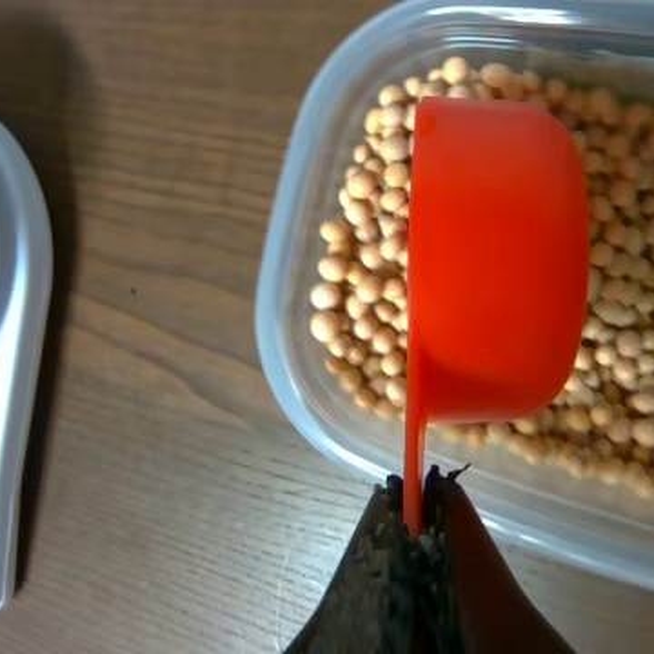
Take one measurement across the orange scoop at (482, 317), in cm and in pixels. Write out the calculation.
Physical span ≈ 2.9 cm
Endpoints: (409, 316), (581, 320)
Span in pixels = √((581 - 409)² + (320 - 316)²) = 172 px
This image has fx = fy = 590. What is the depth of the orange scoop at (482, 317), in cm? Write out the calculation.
Depth = focal length × physical span / span in pixels = 590 × 2.9 / 172 = 9.9 cm
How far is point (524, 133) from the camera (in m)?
0.103
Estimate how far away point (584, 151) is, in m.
0.142
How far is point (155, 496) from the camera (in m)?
0.245
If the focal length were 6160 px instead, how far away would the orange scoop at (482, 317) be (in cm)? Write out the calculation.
Depth = focal length × physical span / span in pixels = 6160 × 2.9 / 172 = 103.9 cm
